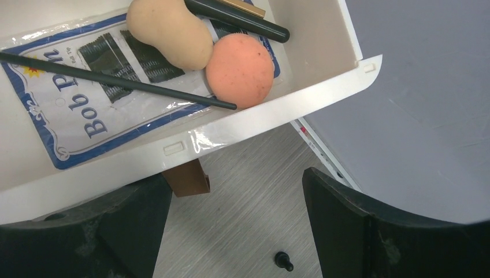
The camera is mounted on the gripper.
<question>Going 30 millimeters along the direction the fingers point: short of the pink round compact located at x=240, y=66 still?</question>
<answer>yes</answer>
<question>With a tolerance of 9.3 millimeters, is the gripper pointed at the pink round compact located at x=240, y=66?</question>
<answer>no</answer>
